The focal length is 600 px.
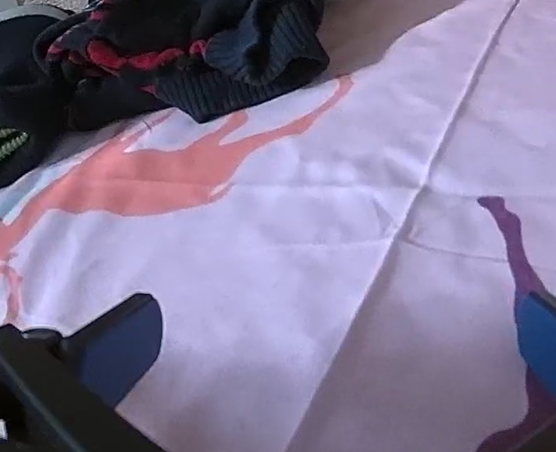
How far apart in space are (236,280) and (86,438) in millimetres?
149

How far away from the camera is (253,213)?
9.79 inches

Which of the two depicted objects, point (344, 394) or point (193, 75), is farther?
point (193, 75)

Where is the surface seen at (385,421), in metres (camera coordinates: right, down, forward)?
(0.026, 0.049, 0.146)

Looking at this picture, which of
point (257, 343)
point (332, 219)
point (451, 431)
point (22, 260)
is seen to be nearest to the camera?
point (451, 431)

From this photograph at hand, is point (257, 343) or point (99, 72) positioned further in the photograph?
point (99, 72)

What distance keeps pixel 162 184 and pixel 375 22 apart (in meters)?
0.186

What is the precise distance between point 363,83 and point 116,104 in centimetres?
16.1

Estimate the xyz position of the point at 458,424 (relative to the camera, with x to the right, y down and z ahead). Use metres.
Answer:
(0.042, 0.048, 0.136)

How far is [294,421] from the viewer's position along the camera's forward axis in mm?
156

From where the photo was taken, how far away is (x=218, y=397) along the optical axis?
174 millimetres

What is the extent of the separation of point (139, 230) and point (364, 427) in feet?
0.516

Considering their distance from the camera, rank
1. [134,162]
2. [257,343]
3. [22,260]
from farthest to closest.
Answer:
[134,162]
[22,260]
[257,343]

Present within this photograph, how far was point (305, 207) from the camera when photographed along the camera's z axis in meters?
0.238

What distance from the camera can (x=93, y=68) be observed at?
0.374 metres

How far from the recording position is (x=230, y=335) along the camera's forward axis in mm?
194

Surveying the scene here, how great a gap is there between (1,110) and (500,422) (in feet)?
1.101

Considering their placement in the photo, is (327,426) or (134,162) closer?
(327,426)

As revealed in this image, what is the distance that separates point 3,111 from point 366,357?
29.2 cm

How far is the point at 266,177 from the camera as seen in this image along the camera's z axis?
269 mm

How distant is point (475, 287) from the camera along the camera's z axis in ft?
0.558

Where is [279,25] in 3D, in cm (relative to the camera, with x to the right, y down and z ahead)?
(0.0, -11.0, 32.3)

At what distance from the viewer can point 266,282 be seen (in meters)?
0.209
